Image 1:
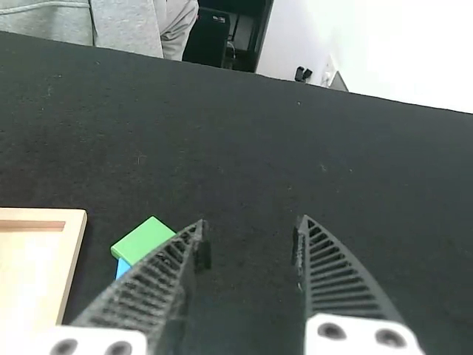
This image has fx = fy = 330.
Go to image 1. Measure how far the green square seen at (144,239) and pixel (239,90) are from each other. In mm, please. ~197 millimetres
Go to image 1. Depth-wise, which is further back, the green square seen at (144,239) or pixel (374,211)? Pixel (374,211)
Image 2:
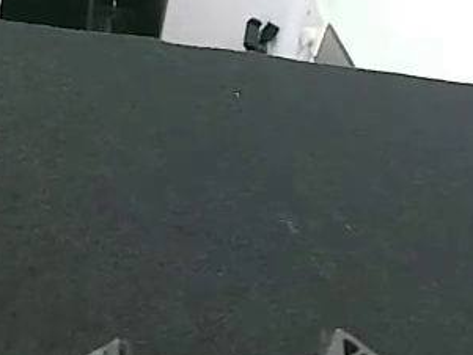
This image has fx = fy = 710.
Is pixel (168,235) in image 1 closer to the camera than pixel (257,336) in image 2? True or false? True
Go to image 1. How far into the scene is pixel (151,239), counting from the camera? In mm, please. ~204 millimetres
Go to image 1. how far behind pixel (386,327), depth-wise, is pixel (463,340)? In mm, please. ~118 millimetres
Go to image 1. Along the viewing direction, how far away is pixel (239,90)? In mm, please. ~343 millimetres
